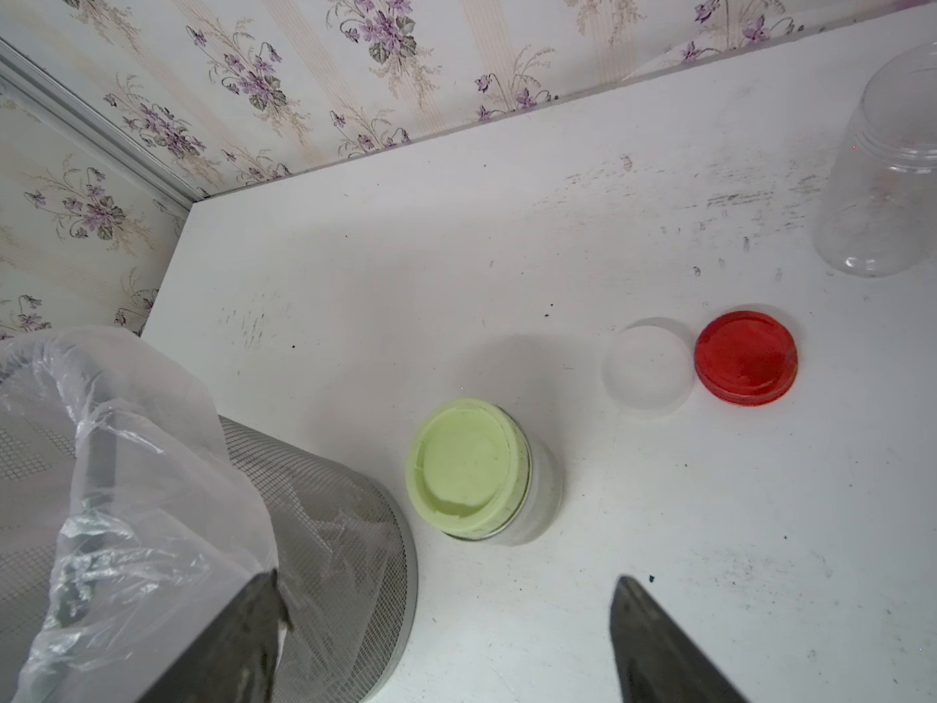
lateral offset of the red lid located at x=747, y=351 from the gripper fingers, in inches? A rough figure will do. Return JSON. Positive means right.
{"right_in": 9}
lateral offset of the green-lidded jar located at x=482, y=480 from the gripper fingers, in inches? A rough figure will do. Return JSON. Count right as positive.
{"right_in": 1}
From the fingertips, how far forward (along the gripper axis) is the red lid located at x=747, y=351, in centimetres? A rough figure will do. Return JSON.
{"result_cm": 22}
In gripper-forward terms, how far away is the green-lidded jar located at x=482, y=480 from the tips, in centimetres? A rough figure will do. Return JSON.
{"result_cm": 15}
